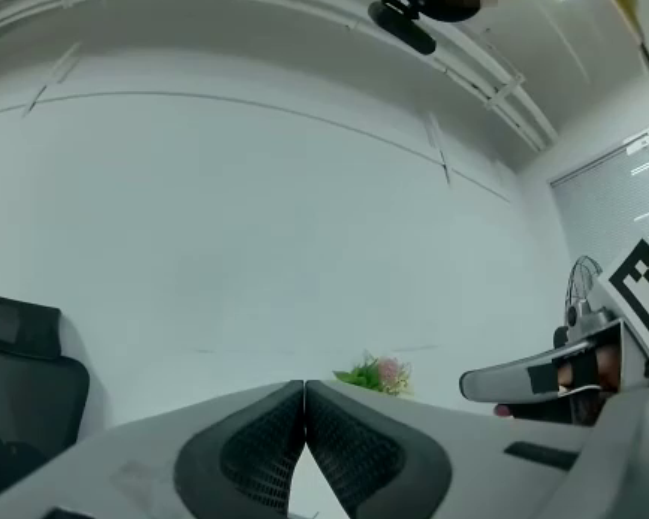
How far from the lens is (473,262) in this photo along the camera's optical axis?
3.892 feet

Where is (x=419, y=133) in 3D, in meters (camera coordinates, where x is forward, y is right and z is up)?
(1.376, 0.646, 0.839)

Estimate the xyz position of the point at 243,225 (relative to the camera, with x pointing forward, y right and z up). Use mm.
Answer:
(749, -282, 123)

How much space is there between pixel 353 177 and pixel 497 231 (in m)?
1.164

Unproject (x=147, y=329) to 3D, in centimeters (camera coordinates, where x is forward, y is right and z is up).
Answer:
(53.7, -52.7, -20.9)

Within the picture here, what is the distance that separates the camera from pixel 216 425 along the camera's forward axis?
5.9 centimetres

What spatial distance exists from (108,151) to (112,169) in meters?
0.103

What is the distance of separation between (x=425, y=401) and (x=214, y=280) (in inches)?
38.09

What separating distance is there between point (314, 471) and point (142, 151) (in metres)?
1.210

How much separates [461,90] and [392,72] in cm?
68.5

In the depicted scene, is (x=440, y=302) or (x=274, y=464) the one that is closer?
(x=274, y=464)

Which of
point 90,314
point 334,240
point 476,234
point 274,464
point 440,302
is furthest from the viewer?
point 476,234

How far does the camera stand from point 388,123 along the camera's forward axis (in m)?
1.269

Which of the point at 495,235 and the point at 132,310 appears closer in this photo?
the point at 132,310

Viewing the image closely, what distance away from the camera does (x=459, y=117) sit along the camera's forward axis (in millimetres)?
1797

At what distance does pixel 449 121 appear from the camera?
1.654 meters

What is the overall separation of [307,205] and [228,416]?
850 millimetres

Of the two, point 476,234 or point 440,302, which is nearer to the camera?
point 440,302

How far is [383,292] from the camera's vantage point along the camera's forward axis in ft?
2.935

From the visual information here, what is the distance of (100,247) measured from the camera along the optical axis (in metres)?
0.531

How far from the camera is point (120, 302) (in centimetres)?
52.1

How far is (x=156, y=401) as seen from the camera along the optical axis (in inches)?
19.16

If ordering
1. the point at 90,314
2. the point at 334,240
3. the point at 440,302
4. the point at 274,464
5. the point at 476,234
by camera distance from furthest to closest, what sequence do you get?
the point at 476,234 > the point at 440,302 > the point at 334,240 > the point at 90,314 > the point at 274,464
